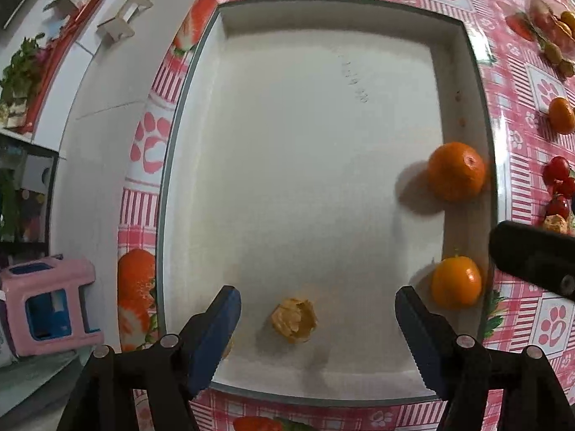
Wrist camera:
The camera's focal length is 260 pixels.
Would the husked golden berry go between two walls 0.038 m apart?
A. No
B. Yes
B.
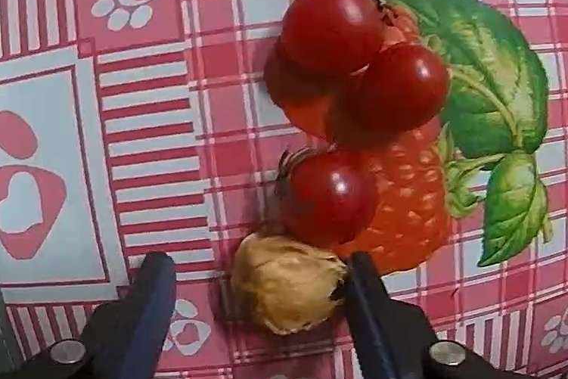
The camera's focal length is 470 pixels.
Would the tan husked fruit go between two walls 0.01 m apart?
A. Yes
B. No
B.
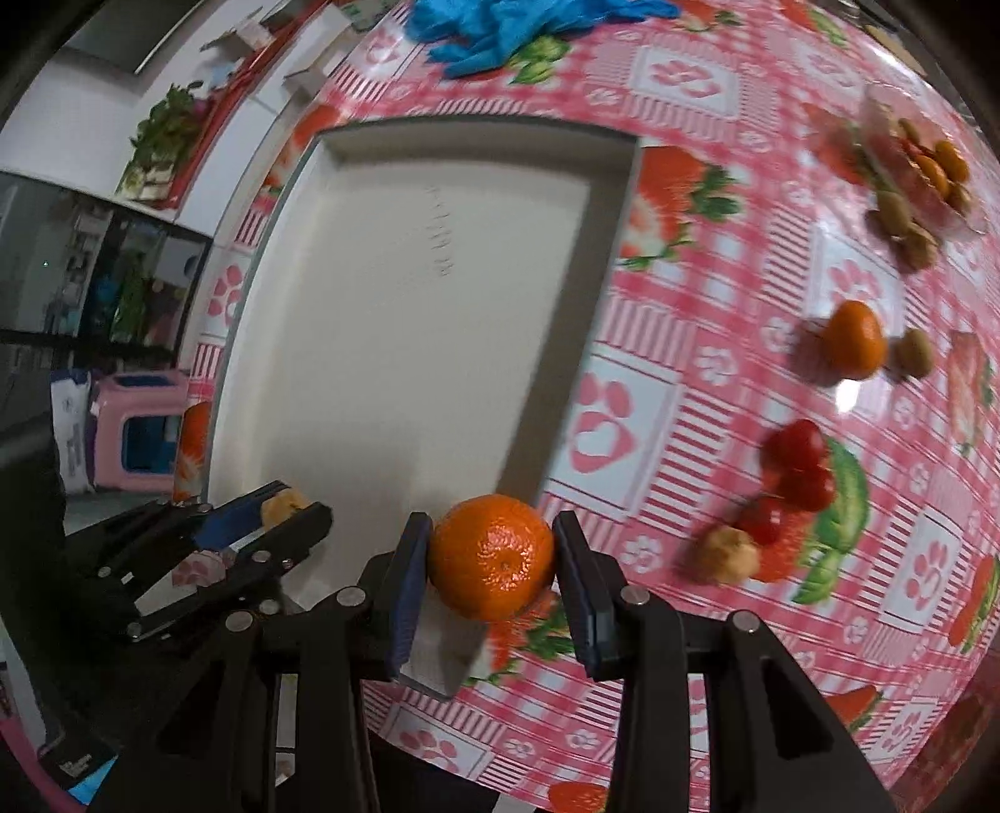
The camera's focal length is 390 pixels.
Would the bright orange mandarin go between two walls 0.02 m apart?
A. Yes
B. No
B.
